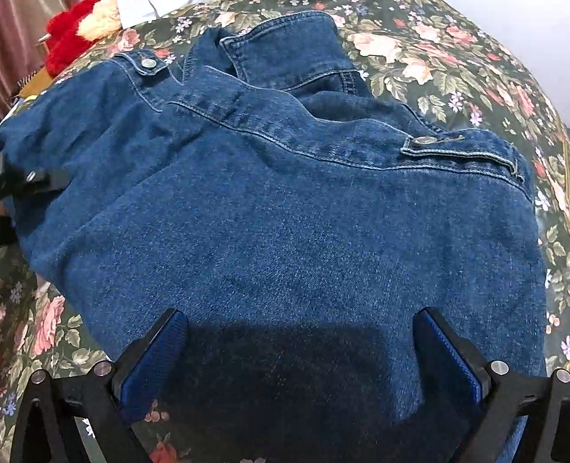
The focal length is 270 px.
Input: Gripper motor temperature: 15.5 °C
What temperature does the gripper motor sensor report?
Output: The gripper motor sensor reports 15.5 °C.
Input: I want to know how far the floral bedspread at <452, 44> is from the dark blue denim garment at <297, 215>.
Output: 48.7 centimetres.
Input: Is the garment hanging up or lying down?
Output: The garment is lying down.
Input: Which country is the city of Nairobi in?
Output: Kenya
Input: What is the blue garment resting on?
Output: A flower-patterned fabric cover
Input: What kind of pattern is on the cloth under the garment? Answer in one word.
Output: Floral
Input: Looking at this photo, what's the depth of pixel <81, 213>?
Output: 16.9 centimetres.
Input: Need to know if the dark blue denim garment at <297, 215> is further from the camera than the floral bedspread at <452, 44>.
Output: No.
